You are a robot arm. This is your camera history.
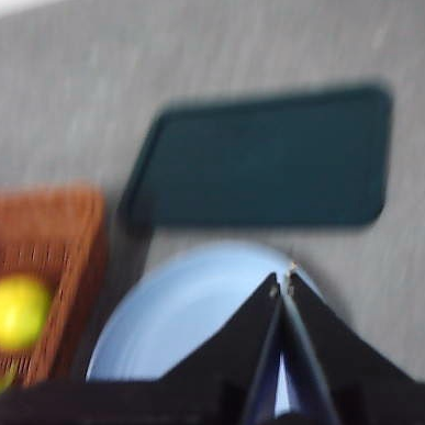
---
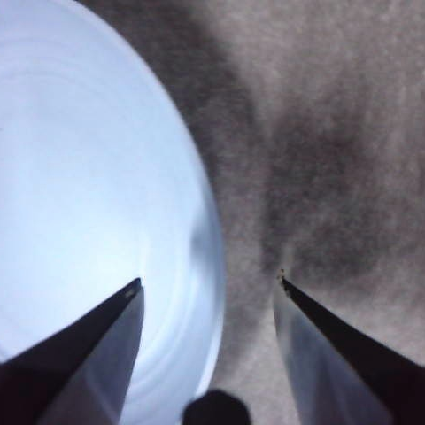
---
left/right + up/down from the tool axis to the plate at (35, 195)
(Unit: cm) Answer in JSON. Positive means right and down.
{"right_cm": -7.4, "down_cm": -1.8}

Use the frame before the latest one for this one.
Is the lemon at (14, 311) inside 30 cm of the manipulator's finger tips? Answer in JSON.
{"answer": false}

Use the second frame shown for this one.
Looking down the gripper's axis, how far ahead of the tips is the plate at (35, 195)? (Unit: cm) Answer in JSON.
{"answer_cm": 5.4}

